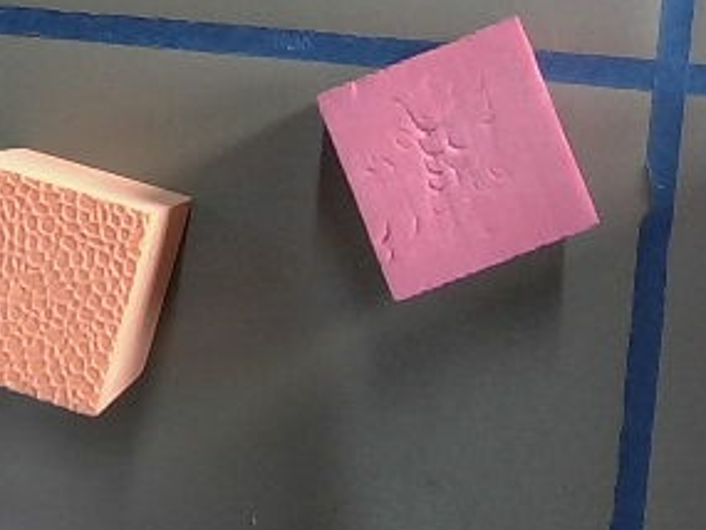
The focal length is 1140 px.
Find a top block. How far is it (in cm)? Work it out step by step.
Location: (457, 157)
Edges: (416, 55), (497, 260)
Apparent size = √((497 - 416)² + (260 - 55)²) = 220 px
Actual size ≈ 6.0 cm
Depth = focal length × actual size / apparent size = 1140 × 6.0 / 220 = 31.1 cm
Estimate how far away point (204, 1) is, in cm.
37.9
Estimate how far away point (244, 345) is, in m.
0.377
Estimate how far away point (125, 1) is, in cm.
38.2
